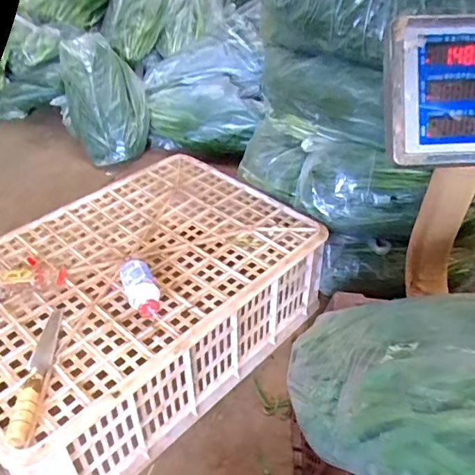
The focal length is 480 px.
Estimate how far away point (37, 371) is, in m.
0.589
